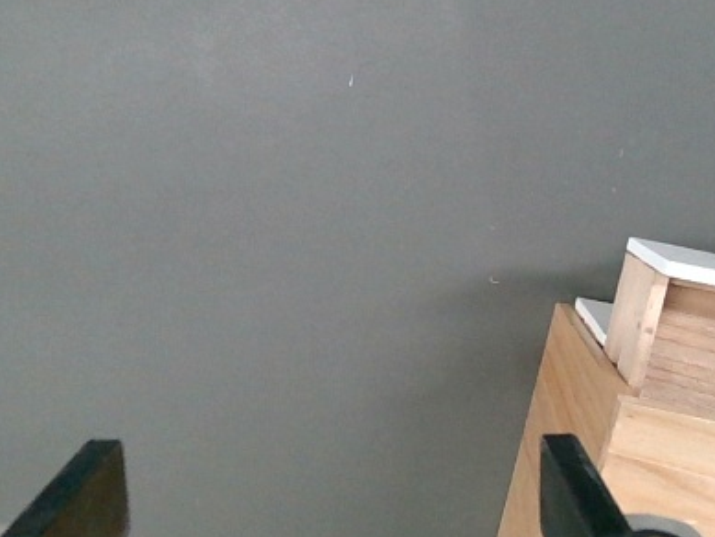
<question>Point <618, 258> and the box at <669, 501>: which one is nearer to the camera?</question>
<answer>The box at <669, 501>.</answer>
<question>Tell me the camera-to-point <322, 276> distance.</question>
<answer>Approximately 61.7 cm.</answer>
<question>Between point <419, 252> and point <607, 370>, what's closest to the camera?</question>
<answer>Point <607, 370>.</answer>
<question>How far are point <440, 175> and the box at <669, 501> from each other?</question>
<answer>Approximately 29.7 cm.</answer>
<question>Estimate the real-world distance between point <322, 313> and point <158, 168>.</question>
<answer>Approximately 18.7 cm.</answer>
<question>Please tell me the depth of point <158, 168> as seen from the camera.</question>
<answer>Approximately 60.9 cm.</answer>
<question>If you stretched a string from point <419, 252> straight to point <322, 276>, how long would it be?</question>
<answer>Approximately 8.6 cm.</answer>
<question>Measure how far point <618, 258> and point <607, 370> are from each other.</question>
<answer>Approximately 17.0 cm.</answer>
